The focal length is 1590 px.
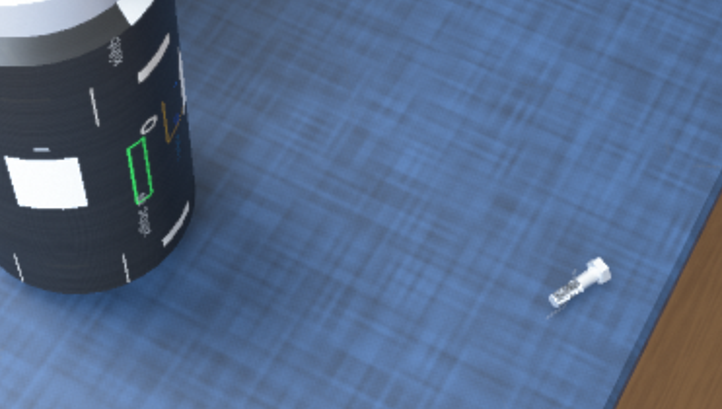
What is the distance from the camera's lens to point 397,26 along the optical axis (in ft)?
1.563

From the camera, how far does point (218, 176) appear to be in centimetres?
44.7

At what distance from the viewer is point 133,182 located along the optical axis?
385 millimetres

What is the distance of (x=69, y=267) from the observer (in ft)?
1.336

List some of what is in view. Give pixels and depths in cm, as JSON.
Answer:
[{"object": "bolt", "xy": [580, 283], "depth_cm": 42.7}, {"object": "jar", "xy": [49, 41], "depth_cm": 33.2}]

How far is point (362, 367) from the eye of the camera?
0.418m

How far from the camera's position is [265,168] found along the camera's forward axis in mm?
449

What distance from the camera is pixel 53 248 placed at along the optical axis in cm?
39.8
